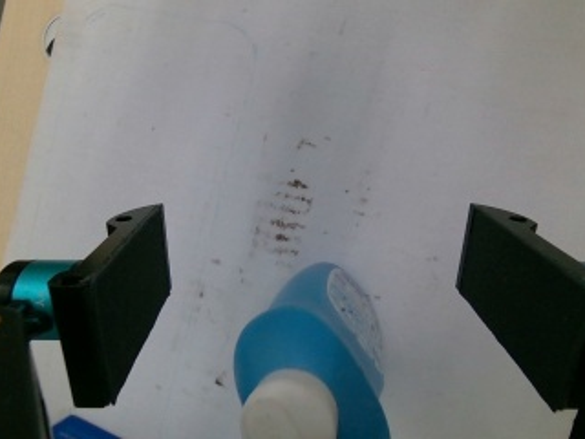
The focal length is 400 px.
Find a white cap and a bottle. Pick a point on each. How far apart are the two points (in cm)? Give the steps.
White cap: at (289, 410), depth ≈ 12.7 cm
Bottle: at (308, 353), depth ≈ 15.1 cm
Gap across the image ≈ 1.3 cm
Depth gap = 15.1 − 12.7 = 2.4 cm
Total distance = √(gap across the image² + depth gap²) = √(1.3² + 2.4²) = 2.7 cm
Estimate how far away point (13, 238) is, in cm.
39.0
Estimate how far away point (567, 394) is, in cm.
7.2
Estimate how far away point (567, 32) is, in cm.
27.9
